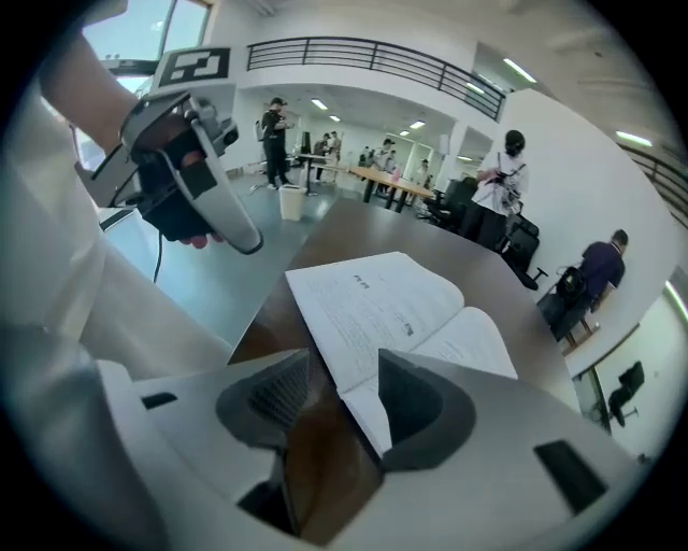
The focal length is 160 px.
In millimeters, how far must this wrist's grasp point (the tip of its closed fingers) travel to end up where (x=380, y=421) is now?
99

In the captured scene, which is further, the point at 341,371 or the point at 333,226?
the point at 333,226

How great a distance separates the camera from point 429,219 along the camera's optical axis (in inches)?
116.43

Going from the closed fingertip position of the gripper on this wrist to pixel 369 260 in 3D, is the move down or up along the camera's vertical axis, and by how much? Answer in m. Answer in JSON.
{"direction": "up", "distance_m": 0.076}

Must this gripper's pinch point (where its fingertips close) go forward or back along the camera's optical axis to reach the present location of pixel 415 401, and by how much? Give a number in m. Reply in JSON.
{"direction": "back", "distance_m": 0.050}

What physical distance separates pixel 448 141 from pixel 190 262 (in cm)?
446.9

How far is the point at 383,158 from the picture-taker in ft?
12.100

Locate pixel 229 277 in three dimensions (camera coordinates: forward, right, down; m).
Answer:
(1.209, -0.953, 0.040)

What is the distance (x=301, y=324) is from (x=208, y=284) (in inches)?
53.99

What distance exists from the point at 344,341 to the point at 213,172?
202mm

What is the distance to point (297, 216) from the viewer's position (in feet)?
6.766

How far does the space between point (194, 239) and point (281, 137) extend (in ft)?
12.316

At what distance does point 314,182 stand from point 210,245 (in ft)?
11.123

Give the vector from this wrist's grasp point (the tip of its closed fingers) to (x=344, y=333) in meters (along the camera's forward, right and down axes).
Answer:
(0.088, 0.009, 0.022)

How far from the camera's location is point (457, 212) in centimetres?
217.5

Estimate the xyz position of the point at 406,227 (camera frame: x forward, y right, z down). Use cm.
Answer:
(52.3, 21.8, -15.3)

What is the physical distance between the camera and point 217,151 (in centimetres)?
11.3

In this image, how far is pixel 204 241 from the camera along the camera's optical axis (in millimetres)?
129

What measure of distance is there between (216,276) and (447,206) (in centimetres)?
331.1

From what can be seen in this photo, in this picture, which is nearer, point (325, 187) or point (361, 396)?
point (361, 396)

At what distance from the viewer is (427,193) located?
151.0cm

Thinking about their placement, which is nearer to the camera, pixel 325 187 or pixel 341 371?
pixel 341 371

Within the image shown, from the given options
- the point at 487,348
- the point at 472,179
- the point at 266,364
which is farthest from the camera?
the point at 472,179

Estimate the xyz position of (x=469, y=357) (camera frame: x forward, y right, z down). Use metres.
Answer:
(0.172, 0.170, 0.115)

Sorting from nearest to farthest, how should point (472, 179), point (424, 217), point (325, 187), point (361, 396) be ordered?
point (361, 396) → point (472, 179) → point (424, 217) → point (325, 187)

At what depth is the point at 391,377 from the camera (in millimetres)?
76

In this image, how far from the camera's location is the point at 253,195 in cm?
257.3
